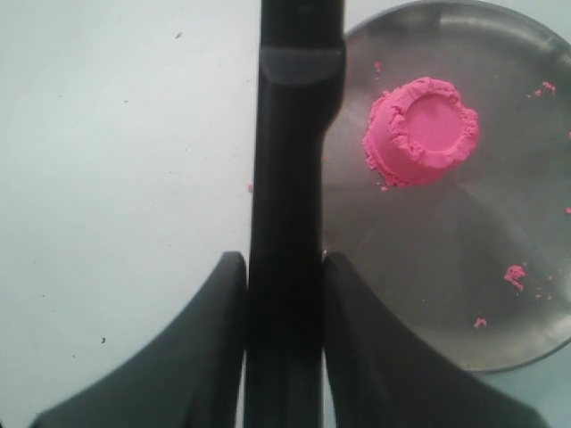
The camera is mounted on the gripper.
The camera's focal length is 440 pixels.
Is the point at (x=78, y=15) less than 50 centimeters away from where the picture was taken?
yes
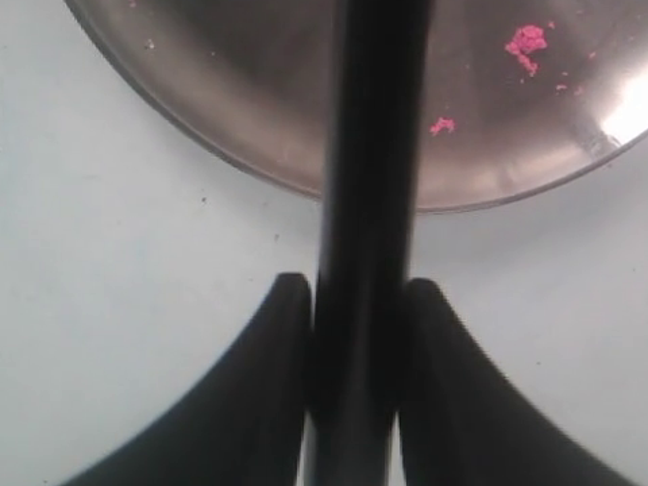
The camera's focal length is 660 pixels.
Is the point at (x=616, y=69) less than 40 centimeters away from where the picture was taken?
yes
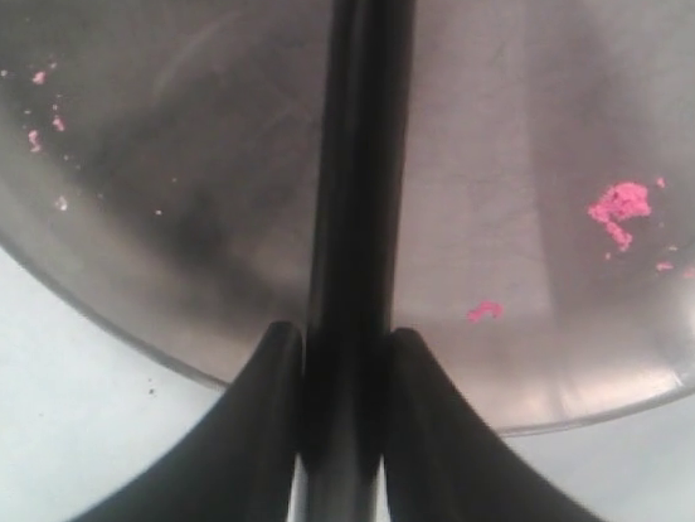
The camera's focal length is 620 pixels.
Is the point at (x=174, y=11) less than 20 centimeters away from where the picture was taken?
yes
